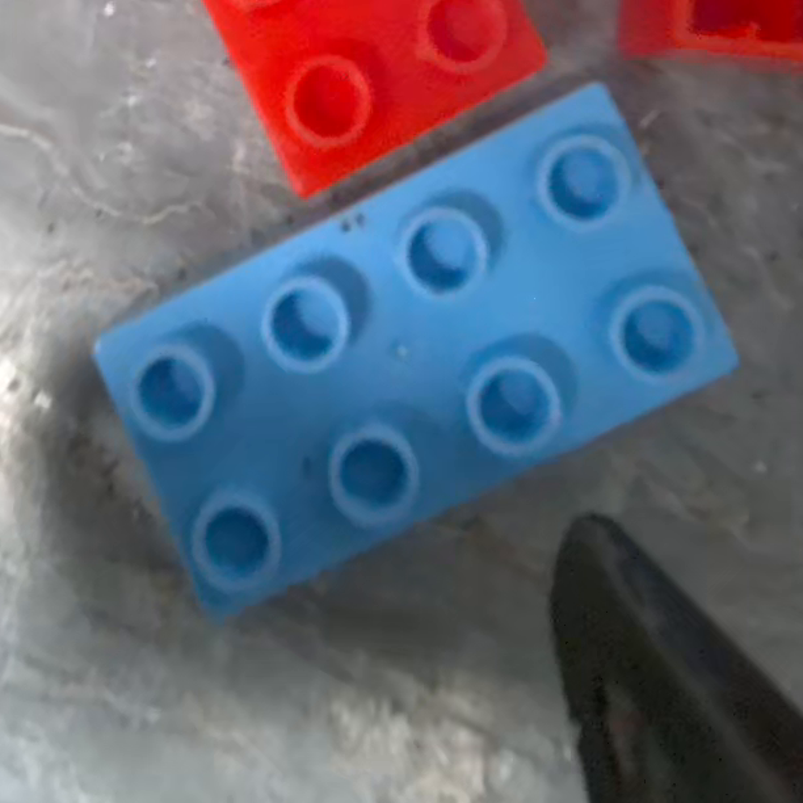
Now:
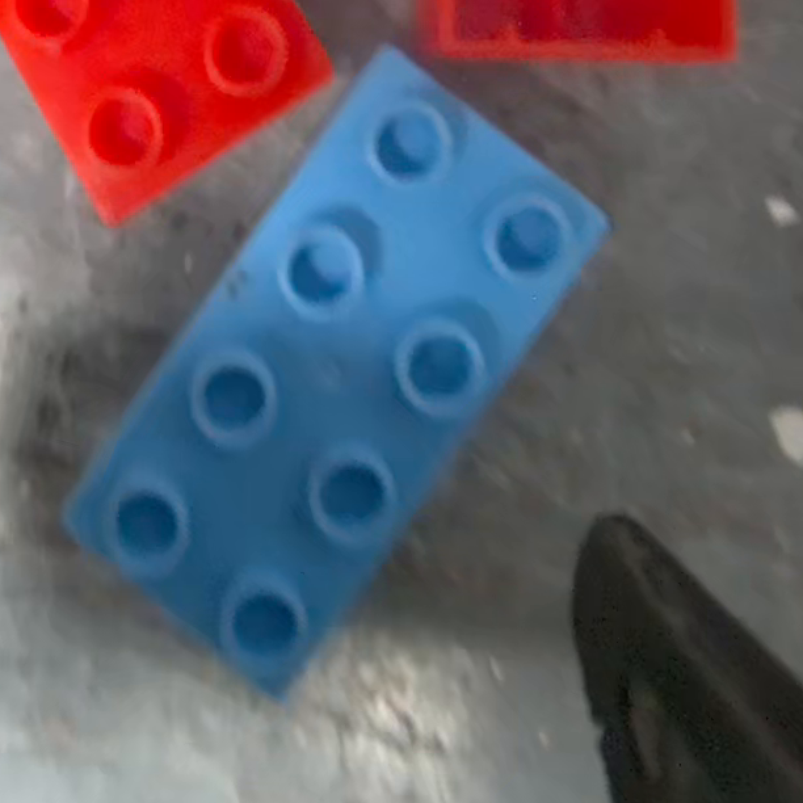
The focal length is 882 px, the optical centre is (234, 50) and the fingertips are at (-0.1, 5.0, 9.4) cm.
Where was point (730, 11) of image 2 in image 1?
out of view
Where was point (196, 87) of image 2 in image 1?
[406, 60]
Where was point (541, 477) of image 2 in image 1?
[719, 508]
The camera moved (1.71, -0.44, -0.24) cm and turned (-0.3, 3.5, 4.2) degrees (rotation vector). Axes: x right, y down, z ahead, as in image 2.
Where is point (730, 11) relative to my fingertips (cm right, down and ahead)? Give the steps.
Match in image 1: out of view, so can't triangulate
Estimated depth ≈ 9.5 cm
Right of the camera = (x − centre x) × depth / focal length = (730 − 234) × 9.5 / 882 = 5.3 cm
Down from the camera = (y − centre y) × depth / focal length = (11 − 50) × 9.5 / 882 = -0.4 cm
Offset = (right, down, depth) − fingertips = (5.3, -0.4, 9.5) − (-0.1, 5.0, 9.4) = (5.4, -5.4, 0.1) cm
Is that point where the fingertips would close? no
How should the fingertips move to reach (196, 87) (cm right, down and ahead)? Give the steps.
Match in image 1: (406, 60)
Lens distortion: small
With the camera's turn undone = (406, 60) rotated by (0.3, -3.5, -4.2) degrees = (351, 45)
Parallax in x = 351 − 196 = 155 px
Pixels from centre = 351 − 234 = 117 px
Depth = (focal length × move right − pixels from centre × move ahead) / parallax = (882 × 1.71 − 117 × (-0.24)) / 155 = (1508.22 − (-28.08)) / 155 = 1536.3 / 155 = 9.9 cm
Right of the camera = (x − centre x) × depth / focal length = (196 − 234) × 9.9 / 882 = -0.4 cm
Down from the camera = (y − centre y) × depth / focal length = (87 − 50) × 9.9 / 882 = 0.4 cm
Offset = (right, down, depth) − fingertips = (-0.4, 0.4, 9.9) − (-0.1, 5.0, 9.4) = (-0.3, -4.6, 0.5) cm
Is that point where the fingertips would close? no
